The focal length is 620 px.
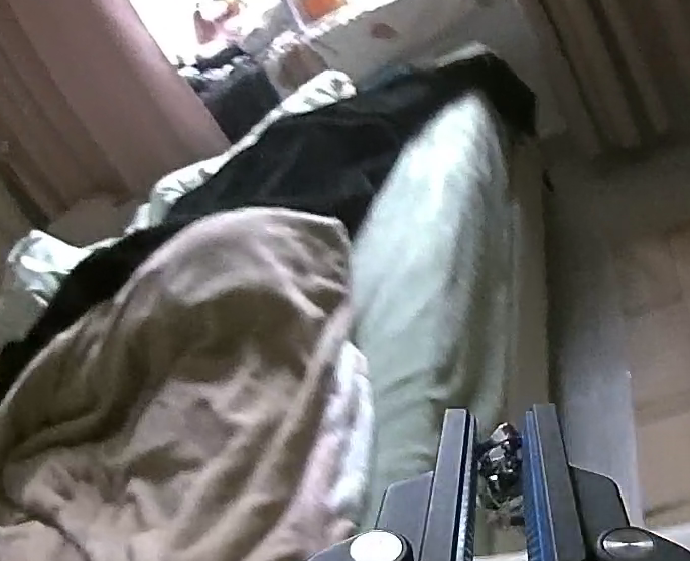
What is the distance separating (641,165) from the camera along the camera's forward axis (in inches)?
55.73

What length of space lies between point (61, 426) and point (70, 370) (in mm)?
80

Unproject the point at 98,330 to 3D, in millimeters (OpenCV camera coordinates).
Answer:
(-343, 68, 806)

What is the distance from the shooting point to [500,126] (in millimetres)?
1195

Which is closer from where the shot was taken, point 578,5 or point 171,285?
point 171,285

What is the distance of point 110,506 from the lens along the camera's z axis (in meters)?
0.649

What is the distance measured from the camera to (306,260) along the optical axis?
2.479 feet

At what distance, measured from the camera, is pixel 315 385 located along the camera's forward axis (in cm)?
62.9

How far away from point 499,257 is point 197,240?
17.64 inches

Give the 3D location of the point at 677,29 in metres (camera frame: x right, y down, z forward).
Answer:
(0.762, -0.607, 1.232)

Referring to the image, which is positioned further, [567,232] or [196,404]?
[567,232]

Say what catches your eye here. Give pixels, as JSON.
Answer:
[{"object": "silver chain", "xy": [501, 463]}]

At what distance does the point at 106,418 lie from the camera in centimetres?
76.3

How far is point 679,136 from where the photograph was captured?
1.412 metres

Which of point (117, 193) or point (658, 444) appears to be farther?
point (117, 193)

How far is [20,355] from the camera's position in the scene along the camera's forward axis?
88.1 centimetres

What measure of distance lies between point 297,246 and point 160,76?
124.7 centimetres

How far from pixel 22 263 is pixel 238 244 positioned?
71.8cm
